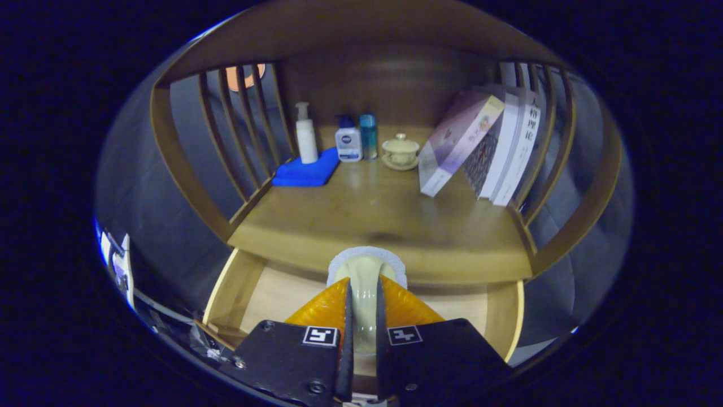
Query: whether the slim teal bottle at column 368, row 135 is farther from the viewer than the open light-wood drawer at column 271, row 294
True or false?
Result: True
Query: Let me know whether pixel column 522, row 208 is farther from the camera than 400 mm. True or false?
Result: False
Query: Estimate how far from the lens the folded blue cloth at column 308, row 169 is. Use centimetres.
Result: About 38.9 cm
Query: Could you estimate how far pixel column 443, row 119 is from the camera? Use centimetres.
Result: About 33.3 cm
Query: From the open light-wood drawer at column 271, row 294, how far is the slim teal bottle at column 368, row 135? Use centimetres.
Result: About 44.9 cm
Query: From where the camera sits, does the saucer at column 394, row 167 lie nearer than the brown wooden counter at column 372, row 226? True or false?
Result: False
